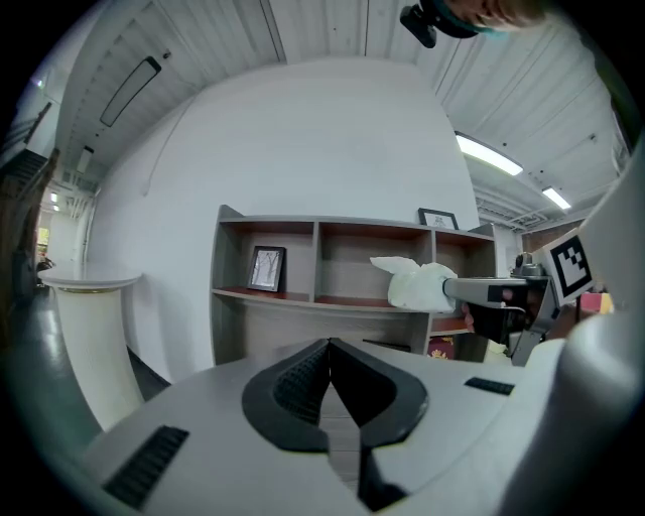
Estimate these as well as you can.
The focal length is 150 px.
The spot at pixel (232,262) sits 47.4 centimeters from the camera.
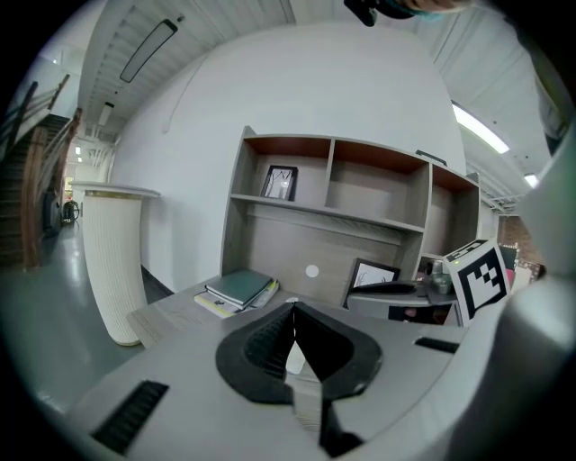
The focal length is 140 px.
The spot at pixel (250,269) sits 56.5 centimeters from the camera.
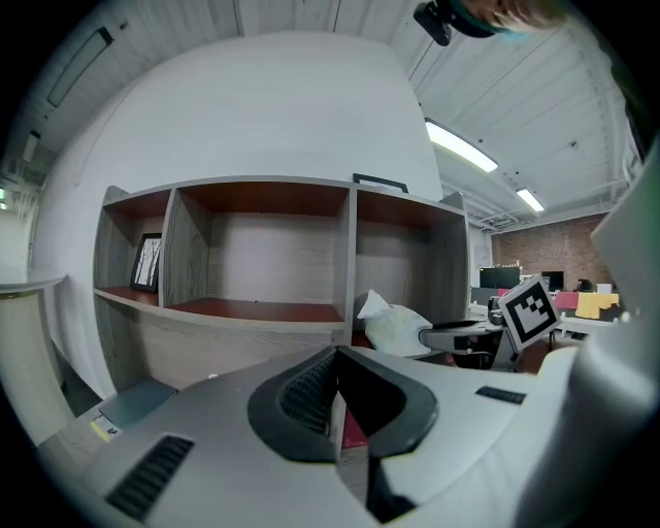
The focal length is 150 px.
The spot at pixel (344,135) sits 36.7 centimeters from the camera.
